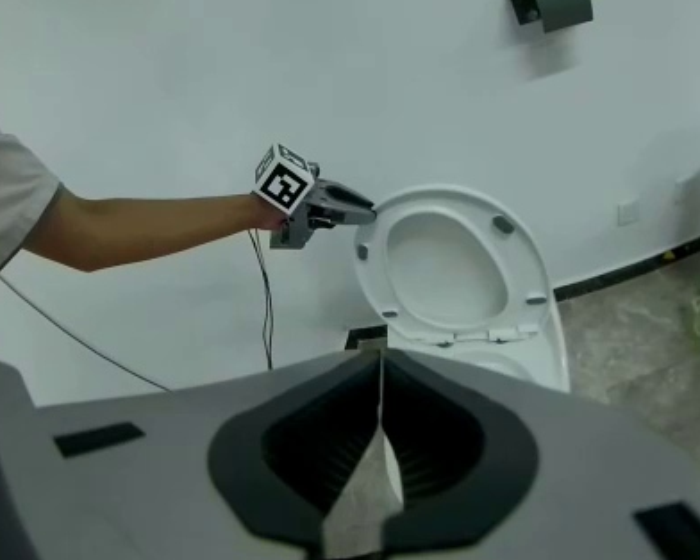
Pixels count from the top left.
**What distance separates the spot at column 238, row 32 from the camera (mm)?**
539mm

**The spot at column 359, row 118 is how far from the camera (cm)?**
65.1cm

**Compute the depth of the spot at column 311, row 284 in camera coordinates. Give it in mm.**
1188mm

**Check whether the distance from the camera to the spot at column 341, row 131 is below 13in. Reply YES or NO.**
NO

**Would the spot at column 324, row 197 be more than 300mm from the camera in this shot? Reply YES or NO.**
YES

